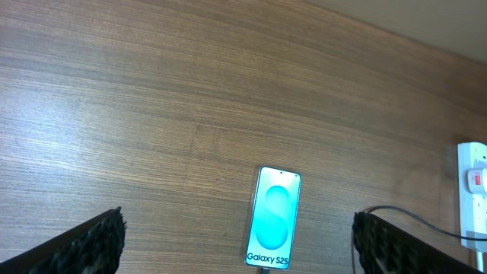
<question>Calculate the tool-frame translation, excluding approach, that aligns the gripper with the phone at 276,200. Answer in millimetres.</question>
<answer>50mm right and 182mm down</answer>
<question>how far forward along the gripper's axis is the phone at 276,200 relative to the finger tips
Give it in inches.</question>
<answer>9.0in</answer>
